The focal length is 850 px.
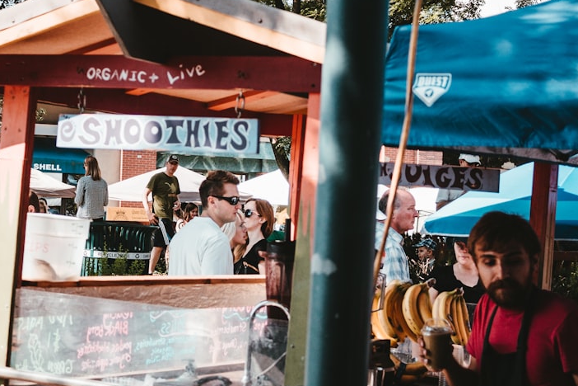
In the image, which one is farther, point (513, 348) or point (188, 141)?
point (188, 141)

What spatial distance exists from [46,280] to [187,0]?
169 cm

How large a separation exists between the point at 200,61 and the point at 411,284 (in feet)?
6.94

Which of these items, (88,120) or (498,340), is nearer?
(498,340)

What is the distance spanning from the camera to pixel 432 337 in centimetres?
323

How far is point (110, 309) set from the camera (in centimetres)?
411

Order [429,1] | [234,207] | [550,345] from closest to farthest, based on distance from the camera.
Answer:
[550,345]
[234,207]
[429,1]

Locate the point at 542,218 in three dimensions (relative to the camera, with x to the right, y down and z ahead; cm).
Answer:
(192, 20, 651)

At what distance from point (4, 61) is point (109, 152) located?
2566 centimetres

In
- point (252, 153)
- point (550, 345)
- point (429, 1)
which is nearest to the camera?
point (550, 345)

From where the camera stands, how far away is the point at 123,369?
4110 millimetres

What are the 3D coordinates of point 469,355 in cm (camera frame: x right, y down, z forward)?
(78, 70, 371)

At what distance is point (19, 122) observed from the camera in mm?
4083

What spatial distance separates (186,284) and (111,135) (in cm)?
191

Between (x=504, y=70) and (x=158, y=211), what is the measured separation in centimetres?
951

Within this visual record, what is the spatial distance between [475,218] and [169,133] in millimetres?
7020

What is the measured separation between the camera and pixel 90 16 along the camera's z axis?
12.3 feet

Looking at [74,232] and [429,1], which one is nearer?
[74,232]

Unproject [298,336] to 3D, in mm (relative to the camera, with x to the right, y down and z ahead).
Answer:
(39, 600, 3554)

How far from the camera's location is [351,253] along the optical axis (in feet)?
5.32

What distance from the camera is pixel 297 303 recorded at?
3535mm

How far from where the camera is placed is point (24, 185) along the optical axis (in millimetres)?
4059

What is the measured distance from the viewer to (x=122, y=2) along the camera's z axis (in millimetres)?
3625
